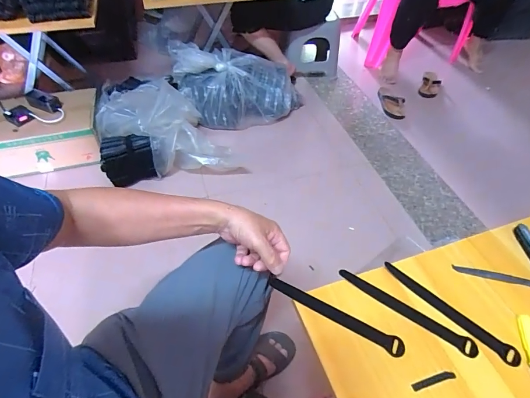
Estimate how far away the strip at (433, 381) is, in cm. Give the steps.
Edge pixels: (411, 387), (454, 373)
Physical size ≈ 5.8 cm
Size in pixels = √((454 − 411)² + (387 − 373)²) = 45 px
Focal length ≈ 330 px
Depth = focal length × physical size / size in pixels = 330 × 5.8 / 45 = 42.5 cm
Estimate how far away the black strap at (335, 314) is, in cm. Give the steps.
Edge pixels: (270, 275), (404, 352)
Physical size ≈ 22.3 cm
Size in pixels = √((404 − 270)² + (352 − 275)²) = 155 px
Depth = focal length × physical size / size in pixels = 330 × 22.3 / 155 = 47.5 cm
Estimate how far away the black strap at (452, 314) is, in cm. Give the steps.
Edge pixels: (386, 262), (520, 363)
Physical size ≈ 24.5 cm
Size in pixels = √((520 − 386)² + (363 − 262)²) = 168 px
Depth = focal length × physical size / size in pixels = 330 × 24.5 / 168 = 48.1 cm
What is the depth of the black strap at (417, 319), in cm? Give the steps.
Edge pixels: (342, 269), (478, 354)
Physical size ≈ 23.4 cm
Size in pixels = √((478 − 342)² + (354 − 269)²) = 160 px
Depth = focal length × physical size / size in pixels = 330 × 23.4 / 160 = 48.3 cm
